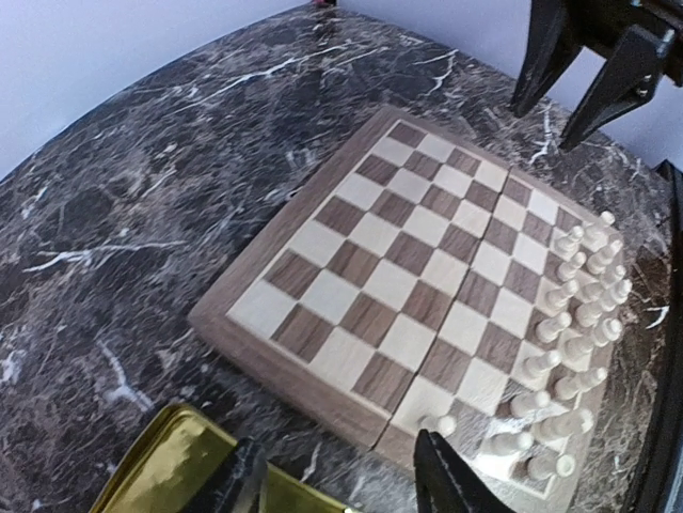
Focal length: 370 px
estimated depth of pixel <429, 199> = 29.1 cm
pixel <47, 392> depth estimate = 20.7 cm
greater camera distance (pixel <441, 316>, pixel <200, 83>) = Pixel <200, 83>
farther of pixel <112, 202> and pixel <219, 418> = Pixel <112, 202>
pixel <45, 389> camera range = 20.8 cm
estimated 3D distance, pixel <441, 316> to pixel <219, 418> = 16.2 cm
